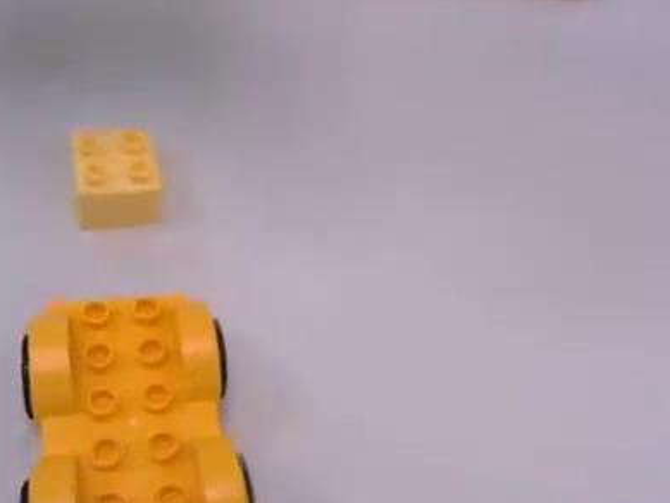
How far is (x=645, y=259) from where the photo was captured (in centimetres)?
31.4

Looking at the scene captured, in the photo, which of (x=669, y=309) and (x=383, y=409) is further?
(x=669, y=309)

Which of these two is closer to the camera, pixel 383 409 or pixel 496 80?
pixel 383 409

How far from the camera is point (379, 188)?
0.31 metres

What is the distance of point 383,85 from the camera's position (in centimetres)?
35.9

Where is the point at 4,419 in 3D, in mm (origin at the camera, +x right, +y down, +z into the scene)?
(-104, 53, 199)

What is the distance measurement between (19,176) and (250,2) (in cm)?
18.0

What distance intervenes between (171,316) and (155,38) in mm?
191

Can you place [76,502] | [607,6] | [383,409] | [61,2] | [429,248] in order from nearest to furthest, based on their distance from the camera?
[76,502]
[383,409]
[429,248]
[61,2]
[607,6]

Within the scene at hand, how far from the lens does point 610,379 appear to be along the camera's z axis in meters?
0.26

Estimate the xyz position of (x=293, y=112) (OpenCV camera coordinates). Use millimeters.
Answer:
(-20, -66, 330)

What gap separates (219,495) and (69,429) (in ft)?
0.16

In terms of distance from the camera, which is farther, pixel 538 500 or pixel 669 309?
pixel 669 309

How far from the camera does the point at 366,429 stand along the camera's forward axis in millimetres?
226

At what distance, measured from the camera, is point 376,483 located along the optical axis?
21.4cm

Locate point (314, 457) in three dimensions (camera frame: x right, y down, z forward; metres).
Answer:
(-0.007, 0.067, 0.215)

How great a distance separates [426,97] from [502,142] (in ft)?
0.15

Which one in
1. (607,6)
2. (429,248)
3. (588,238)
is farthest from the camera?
(607,6)

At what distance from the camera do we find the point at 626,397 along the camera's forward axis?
25.9 cm

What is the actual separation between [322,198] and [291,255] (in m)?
0.04

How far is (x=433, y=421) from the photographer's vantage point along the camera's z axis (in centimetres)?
23.4

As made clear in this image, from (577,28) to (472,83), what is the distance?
0.360 ft

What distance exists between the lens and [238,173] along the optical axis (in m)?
0.29
